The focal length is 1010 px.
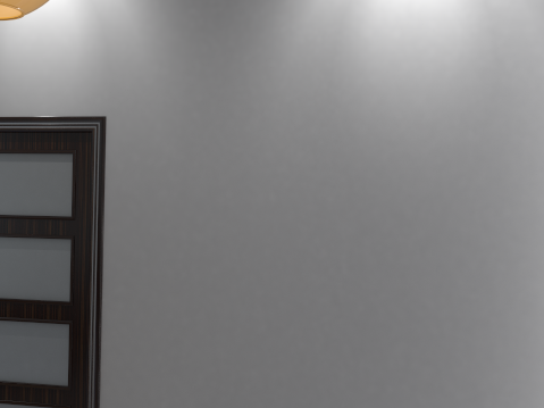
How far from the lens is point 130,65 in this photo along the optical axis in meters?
5.30

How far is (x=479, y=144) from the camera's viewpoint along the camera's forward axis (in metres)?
4.66

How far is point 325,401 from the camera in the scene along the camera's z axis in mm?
4859

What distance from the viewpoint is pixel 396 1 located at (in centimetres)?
484

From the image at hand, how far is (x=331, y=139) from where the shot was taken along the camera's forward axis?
16.1 feet

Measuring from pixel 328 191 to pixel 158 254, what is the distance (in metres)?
0.96

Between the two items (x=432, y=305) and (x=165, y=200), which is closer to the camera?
(x=432, y=305)

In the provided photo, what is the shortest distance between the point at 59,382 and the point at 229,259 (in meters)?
1.19

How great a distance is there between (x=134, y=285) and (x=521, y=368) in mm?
2013

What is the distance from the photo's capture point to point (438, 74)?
4.75 metres

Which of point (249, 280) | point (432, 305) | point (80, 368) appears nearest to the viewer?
point (432, 305)

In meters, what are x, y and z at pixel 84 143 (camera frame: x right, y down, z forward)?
(-0.98, -0.31, 5.40)

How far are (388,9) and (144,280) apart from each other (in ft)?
5.99

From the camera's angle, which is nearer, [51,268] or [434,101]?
[434,101]

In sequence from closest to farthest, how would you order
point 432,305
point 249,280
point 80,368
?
point 432,305 < point 249,280 < point 80,368

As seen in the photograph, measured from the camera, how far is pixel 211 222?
5.11m

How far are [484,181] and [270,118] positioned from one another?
43.5 inches

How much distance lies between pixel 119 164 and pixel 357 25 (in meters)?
1.42

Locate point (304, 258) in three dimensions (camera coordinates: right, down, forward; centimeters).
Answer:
(16, 27, 493)

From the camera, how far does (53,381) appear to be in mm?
5421

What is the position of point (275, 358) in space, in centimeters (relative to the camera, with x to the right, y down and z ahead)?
(2, 77, 496)

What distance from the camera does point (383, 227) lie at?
481 cm
